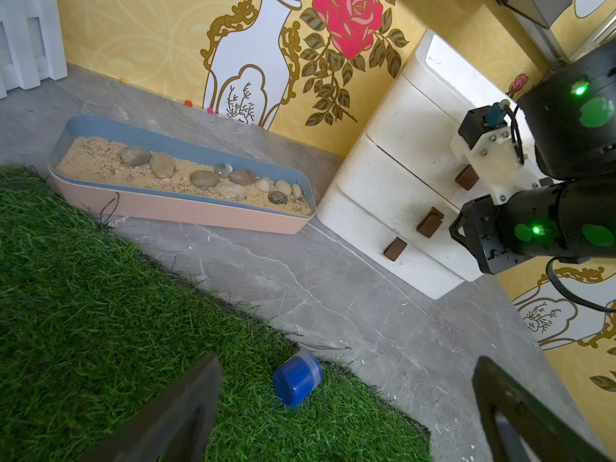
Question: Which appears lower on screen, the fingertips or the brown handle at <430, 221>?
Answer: the fingertips

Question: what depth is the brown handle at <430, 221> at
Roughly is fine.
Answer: about 368 mm

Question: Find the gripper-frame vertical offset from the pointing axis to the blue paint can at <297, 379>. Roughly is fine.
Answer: down by 125 mm

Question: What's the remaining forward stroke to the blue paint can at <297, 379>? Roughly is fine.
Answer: about 81 mm

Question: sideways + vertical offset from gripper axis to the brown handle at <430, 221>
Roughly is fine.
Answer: right by 125 mm, then down by 75 mm

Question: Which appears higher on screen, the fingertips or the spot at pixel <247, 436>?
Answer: the fingertips

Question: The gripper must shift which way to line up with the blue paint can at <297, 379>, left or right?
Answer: left

